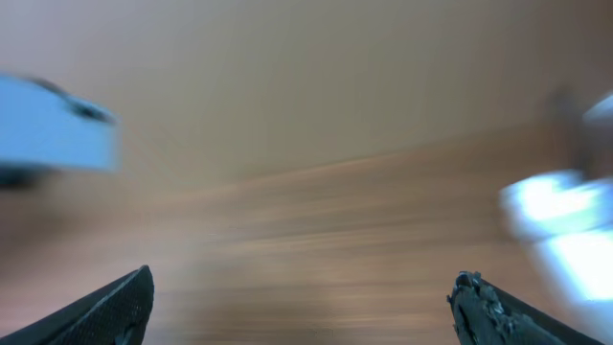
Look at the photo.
Camera-to-point 295,189 range? Reply in plain English.

It's roughly 59.4 centimetres from the lens.

For this image, determine the depth of point 306,32. Reply in plain English.

Roughly 55.0 centimetres.

In this image, which is closer: point 420,306 or point 453,97? Reply in plain English.

Point 420,306 is closest.

Which one is more distant from the lens: point 420,117 or point 576,176? Reply in plain English.

I think point 420,117.

